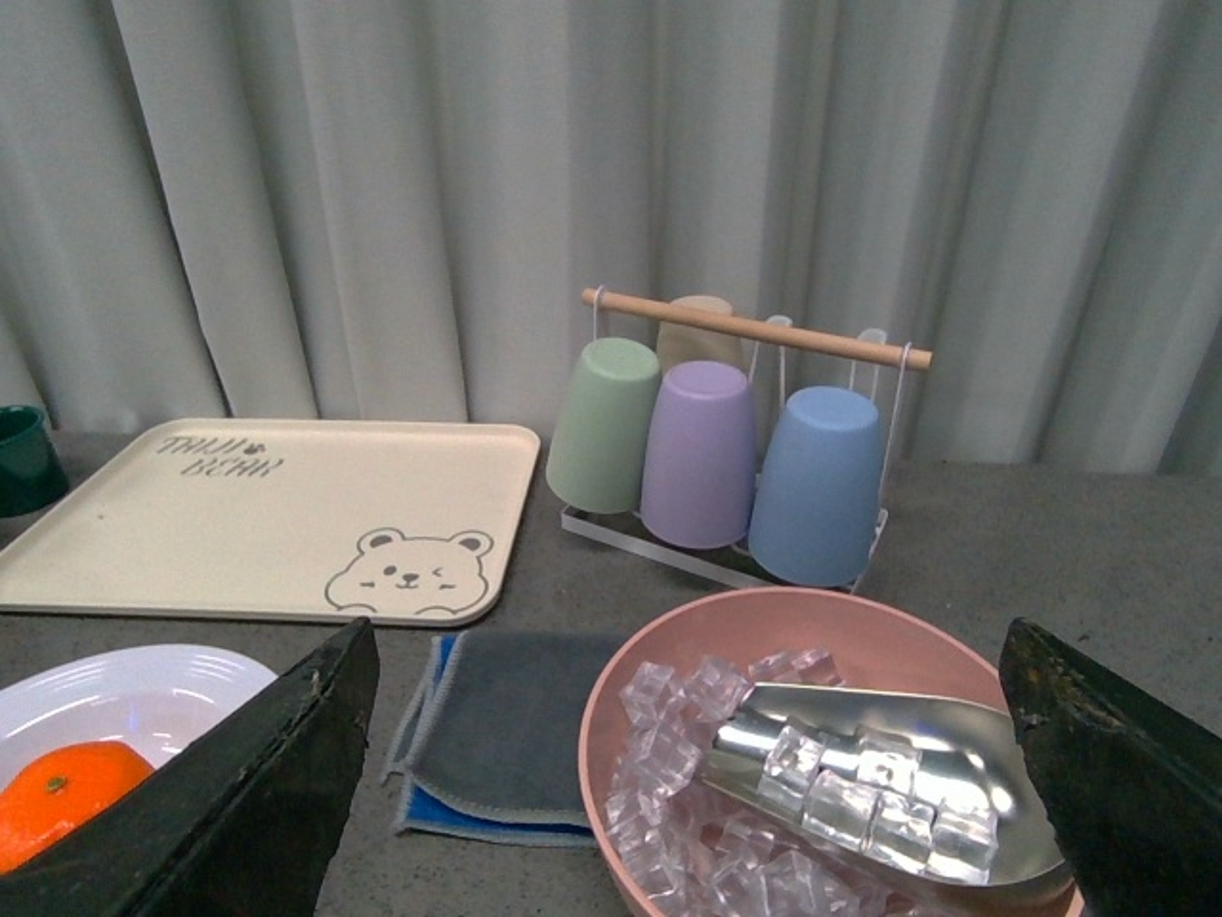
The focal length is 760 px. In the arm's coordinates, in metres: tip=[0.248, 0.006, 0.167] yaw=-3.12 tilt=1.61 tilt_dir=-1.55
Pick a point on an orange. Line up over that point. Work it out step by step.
Orange: pixel (67, 795)
Where the gripper would land: below the picture
Offset right in the picture ≈ -0.258 m
Offset up in the picture ≈ 0.150 m
Picture right, in the arm's axes = (cos(yaw), sin(yaw)) = (cos(-3.12), sin(-3.12)) = (-1.000, -0.022)
Picture up, in the arm's axes = (-sin(yaw), cos(yaw)) = (0.022, -1.000)
Move = offset right · picture right + offset up · picture up = -0.258 · (-1.000, -0.022) + 0.150 · (0.022, -1.000) = (0.261, -0.144) m
New position = tip + move = (0.248, 0.006) + (0.261, -0.144) = (0.509, -0.138) m
Distance to move = √(0.261² + (-0.144)²) = 0.298 m
Lined up before the move (within 0.02 m)? 0.298 ≥ 0.02, so no
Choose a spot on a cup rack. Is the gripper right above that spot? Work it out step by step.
Cup rack: pixel (764, 331)
Where the gripper would land: below the picture
Offset right in the picture ≈ 0.089 m
Offset up in the picture ≈ 0.417 m
Picture right, in the arm's axes = (cos(yaw), sin(yaw)) = (cos(-3.12), sin(-3.12)) = (-1.000, -0.022)
Picture up, in the arm's axes = (-sin(yaw), cos(yaw)) = (0.022, -1.000)
Move = offset right · picture right + offset up · picture up = 0.089 · (-1.000, -0.022) + 0.417 · (0.022, -1.000) = (-0.080, -0.419) m
New position = tip + move = (0.248, 0.006) + (-0.080, -0.419) = (0.168, -0.413) m
Distance to move = √((-0.080)² + (-0.419)²) = 0.427 m
Lined up (within 0.02 m)? 0.427 ≥ 0.02, so no
